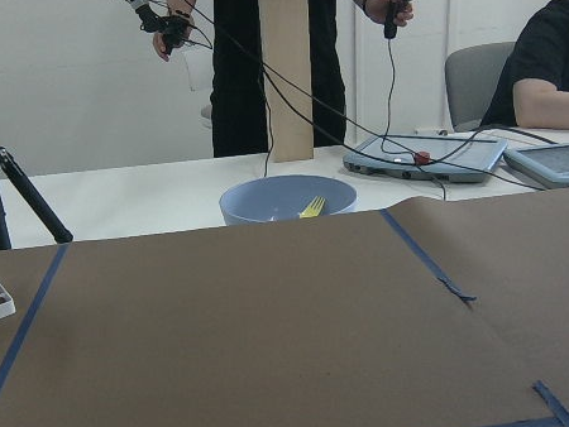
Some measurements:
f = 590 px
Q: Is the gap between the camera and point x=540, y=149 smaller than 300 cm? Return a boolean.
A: True
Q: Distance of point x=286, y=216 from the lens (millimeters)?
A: 896 mm
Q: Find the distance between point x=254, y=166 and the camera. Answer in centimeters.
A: 129.8 cm
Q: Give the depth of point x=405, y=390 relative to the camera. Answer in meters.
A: 0.429 m
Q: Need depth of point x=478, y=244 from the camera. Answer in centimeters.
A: 64.6 cm
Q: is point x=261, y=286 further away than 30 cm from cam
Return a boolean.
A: True
